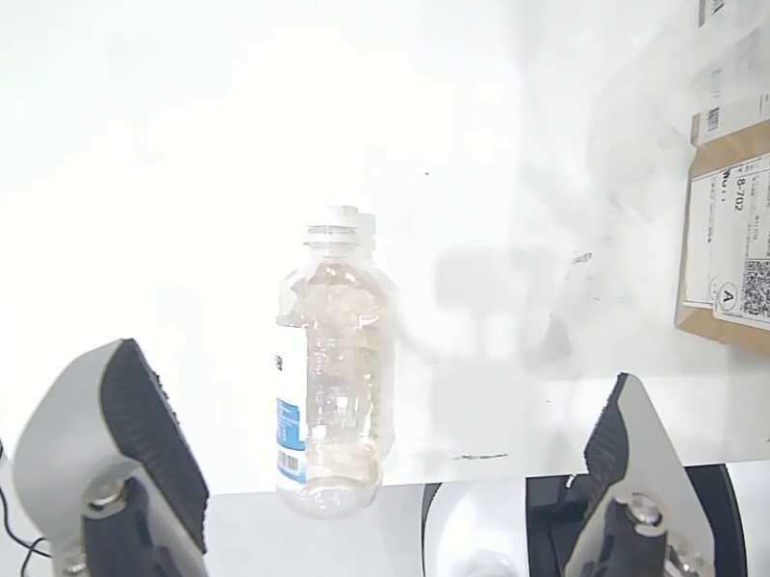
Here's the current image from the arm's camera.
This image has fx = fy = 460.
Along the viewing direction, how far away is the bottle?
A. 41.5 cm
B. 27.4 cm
B.

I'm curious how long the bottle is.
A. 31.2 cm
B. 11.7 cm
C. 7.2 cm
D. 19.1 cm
D.

